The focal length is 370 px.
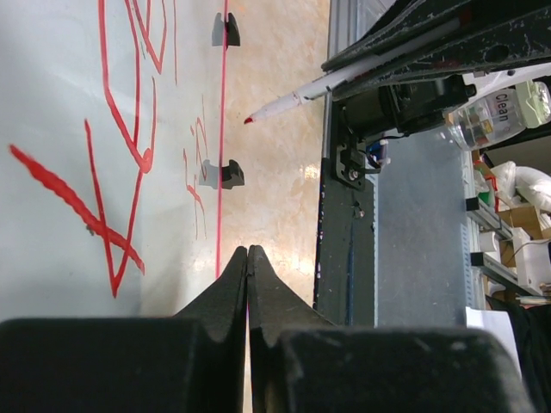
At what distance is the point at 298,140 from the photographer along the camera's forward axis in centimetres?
44.7

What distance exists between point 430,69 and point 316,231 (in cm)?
27.5

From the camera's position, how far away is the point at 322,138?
48.6 cm

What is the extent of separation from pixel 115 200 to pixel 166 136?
7.9cm

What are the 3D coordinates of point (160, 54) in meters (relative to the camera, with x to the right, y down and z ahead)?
(-0.101, -0.133, 0.319)

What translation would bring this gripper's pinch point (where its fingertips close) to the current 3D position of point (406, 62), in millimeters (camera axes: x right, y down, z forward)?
(76, -91, 41)

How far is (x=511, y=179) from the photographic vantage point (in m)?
2.866

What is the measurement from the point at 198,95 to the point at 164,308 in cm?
19.5

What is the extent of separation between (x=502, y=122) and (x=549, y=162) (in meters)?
3.864

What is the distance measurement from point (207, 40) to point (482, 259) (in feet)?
2.427

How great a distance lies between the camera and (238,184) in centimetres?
32.5

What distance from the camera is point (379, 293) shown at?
20.36 inches

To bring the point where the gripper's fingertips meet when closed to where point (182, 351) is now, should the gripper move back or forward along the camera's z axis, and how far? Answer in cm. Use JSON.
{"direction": "back", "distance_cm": 11.7}

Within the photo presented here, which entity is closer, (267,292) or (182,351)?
(182,351)

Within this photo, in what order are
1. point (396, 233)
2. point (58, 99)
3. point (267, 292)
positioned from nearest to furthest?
point (267, 292)
point (58, 99)
point (396, 233)

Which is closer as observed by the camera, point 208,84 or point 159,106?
point 159,106

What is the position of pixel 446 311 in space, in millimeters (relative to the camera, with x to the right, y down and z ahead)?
(303, 186, 682)

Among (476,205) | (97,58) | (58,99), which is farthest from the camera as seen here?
(476,205)

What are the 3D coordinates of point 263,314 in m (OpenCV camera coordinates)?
(-0.003, 0.023, 0.081)

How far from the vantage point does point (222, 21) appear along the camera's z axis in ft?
1.269

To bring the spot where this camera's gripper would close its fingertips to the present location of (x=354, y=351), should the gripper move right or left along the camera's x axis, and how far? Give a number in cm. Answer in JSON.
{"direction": "right", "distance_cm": 1.8}

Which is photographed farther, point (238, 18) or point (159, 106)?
point (238, 18)

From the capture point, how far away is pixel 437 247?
70.2 centimetres

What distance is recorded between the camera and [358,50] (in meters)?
0.195

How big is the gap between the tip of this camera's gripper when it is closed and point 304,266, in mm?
274

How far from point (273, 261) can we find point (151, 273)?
14.1cm

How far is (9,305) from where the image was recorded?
7.66 inches
